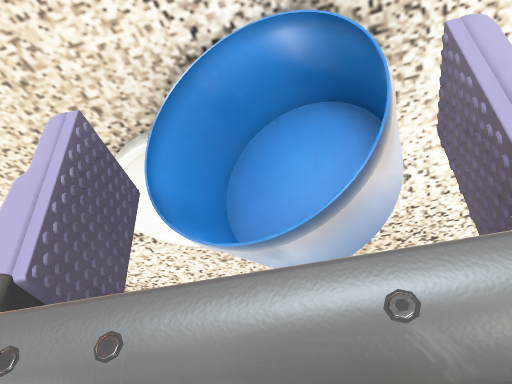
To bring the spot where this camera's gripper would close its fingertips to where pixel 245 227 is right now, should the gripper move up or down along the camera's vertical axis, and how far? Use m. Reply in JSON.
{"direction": "down", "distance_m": 0.036}

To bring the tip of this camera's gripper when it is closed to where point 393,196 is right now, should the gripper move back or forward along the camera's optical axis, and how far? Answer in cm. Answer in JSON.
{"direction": "forward", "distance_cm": 4.1}

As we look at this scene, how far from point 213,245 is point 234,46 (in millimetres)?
93

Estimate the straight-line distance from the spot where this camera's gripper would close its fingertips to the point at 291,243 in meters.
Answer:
0.041

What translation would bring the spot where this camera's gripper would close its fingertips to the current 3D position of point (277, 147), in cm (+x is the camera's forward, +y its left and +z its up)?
(8.8, -0.7, 0.1)

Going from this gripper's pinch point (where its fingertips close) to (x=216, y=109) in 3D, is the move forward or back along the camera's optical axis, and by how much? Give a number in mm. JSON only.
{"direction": "forward", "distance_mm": 80}

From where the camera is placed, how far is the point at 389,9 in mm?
185

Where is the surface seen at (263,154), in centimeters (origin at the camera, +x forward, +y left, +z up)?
(22.0, -0.4, 1.8)

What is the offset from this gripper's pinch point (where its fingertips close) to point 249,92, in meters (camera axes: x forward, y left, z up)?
(0.083, 0.006, 0.026)

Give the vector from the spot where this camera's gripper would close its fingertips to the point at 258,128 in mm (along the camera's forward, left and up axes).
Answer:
(97, 2, 11)

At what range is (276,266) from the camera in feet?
0.577

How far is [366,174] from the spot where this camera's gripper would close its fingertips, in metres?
0.034

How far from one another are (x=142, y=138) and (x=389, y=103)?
0.444 ft

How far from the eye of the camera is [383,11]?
0.186m

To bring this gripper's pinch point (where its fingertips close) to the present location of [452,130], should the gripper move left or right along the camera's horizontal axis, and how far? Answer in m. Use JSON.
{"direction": "right", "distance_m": 0.047}

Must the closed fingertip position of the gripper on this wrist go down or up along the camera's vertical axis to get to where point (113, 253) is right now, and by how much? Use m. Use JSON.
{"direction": "down", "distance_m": 0.037}

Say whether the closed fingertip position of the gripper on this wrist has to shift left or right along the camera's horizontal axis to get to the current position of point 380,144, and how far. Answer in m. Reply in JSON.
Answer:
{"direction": "right", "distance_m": 0.034}

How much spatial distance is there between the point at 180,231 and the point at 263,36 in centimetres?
9.1

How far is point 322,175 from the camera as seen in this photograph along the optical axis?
0.653ft

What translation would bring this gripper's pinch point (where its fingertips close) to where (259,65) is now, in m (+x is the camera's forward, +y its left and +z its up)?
(0.073, 0.001, 0.036)
